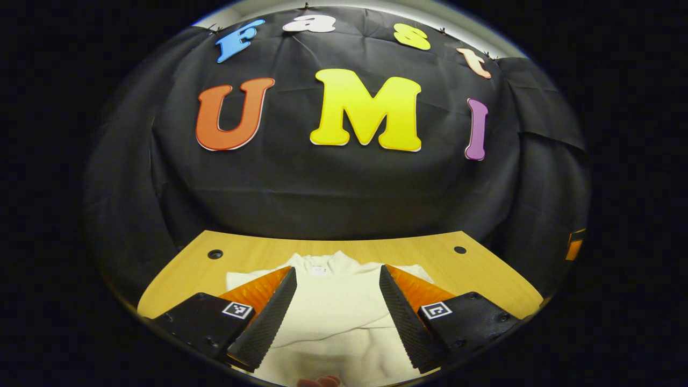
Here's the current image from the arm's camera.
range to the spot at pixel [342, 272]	36.0 cm.
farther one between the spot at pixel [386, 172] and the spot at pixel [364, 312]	The spot at pixel [386, 172].
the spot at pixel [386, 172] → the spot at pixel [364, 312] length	40.8 cm.
